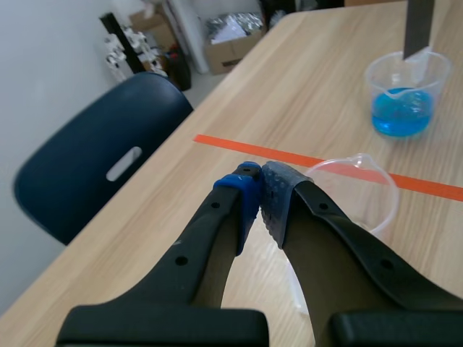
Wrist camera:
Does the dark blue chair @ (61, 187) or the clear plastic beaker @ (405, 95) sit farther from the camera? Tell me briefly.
Farther: the dark blue chair
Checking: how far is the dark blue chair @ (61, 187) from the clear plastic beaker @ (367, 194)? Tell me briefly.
roughly 22.3 inches
